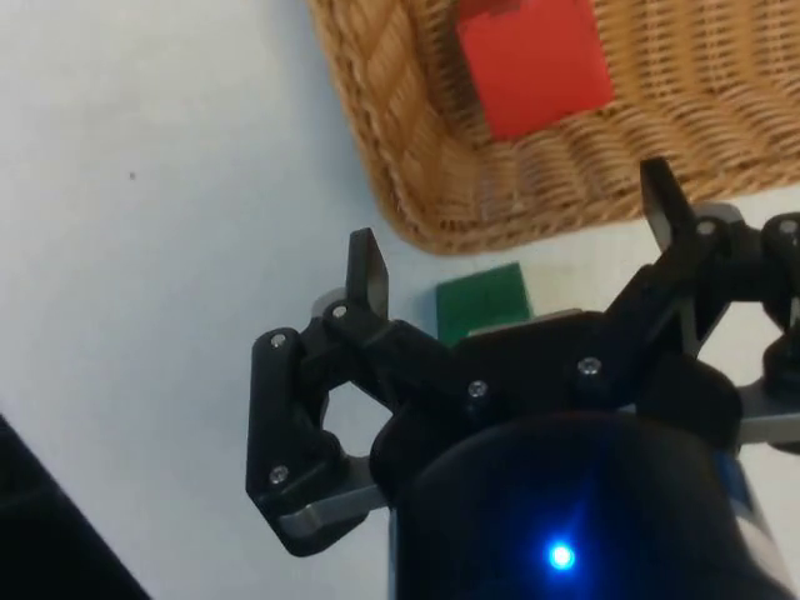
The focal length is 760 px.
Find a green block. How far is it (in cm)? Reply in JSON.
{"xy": [490, 299], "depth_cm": 40.4}
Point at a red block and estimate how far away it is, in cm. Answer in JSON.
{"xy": [534, 55], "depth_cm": 28.7}
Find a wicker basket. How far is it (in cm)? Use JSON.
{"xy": [704, 69], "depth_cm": 34.1}
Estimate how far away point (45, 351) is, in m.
0.468
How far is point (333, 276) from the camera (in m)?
0.430
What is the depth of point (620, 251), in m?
0.414
